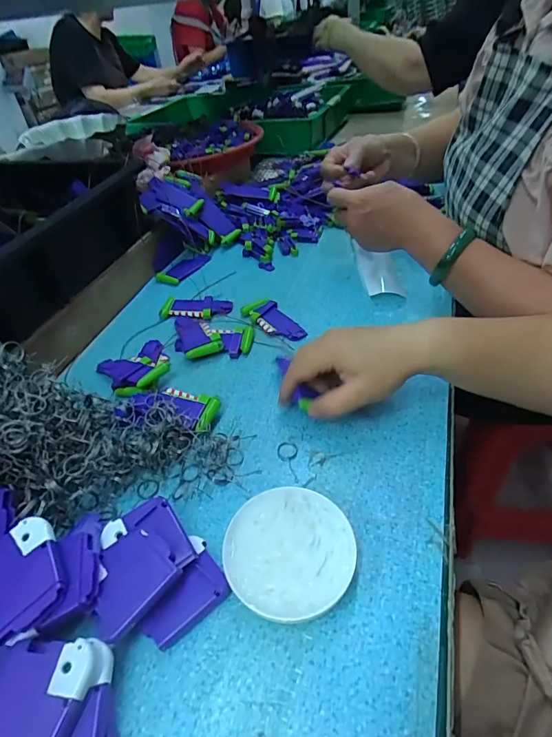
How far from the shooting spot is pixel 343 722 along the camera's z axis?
239mm

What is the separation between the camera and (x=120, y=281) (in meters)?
0.550

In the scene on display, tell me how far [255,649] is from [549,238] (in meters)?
0.463

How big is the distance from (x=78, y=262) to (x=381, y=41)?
40.13 inches

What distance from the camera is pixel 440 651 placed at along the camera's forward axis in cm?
26.1

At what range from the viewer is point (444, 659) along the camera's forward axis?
0.848 feet

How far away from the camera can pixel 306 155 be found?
0.917m

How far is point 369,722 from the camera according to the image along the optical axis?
0.238 m

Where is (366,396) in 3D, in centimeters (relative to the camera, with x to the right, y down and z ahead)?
(7.7, 2.4, 35.7)

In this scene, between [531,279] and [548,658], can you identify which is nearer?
[548,658]

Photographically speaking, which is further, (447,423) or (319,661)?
(447,423)

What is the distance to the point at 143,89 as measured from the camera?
74.66 inches

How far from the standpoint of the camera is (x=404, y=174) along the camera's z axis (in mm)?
690

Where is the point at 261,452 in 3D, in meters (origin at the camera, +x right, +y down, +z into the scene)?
(-0.013, 0.076, 0.377)

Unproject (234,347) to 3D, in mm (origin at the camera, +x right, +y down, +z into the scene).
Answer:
(-48, -24, 481)

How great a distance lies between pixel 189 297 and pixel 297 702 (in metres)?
0.462

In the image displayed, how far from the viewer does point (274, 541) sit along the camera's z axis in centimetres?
29.8

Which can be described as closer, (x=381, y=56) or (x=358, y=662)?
(x=358, y=662)

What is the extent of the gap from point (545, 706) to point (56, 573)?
367 mm

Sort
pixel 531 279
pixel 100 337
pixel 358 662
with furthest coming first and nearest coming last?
pixel 100 337 > pixel 531 279 > pixel 358 662

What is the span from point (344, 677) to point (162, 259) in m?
0.573

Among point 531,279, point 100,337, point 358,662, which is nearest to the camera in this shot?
point 358,662

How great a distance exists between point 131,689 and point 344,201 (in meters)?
0.506
